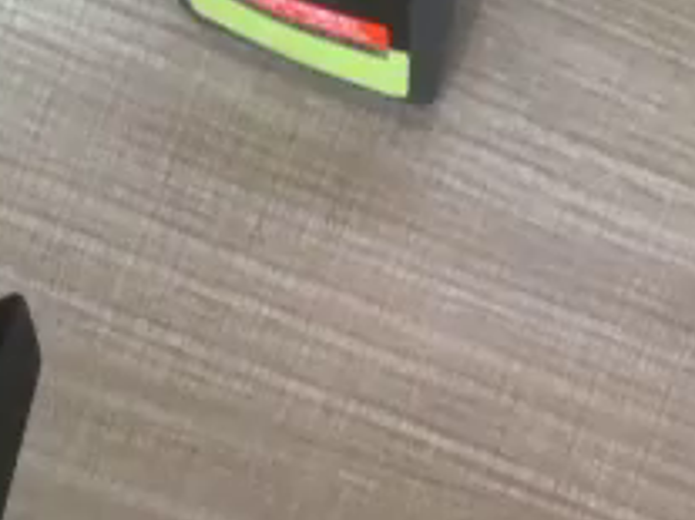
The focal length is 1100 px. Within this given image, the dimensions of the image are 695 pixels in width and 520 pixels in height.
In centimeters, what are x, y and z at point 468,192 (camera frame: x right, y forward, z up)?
(2.8, 25.4, 1.5)

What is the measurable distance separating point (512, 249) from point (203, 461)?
0.085 meters

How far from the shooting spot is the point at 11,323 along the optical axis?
0.114 metres

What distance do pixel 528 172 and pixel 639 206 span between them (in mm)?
27

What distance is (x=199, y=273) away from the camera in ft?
0.827

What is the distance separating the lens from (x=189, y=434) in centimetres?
24.6

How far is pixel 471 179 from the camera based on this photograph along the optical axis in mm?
254

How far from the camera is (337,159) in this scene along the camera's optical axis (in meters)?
0.255

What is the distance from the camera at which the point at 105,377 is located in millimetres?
249

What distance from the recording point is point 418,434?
245mm

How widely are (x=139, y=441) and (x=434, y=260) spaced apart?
0.258ft

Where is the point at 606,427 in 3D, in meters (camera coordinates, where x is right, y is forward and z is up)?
(0.059, 0.245, -0.038)

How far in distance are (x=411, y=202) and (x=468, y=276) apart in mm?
21

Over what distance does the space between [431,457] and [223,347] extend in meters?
0.053

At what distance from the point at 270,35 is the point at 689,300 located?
0.363ft

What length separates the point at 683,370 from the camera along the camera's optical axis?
0.246m

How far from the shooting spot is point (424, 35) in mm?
208

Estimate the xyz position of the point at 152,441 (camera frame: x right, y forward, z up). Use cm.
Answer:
(-4.4, 24.6, -4.1)
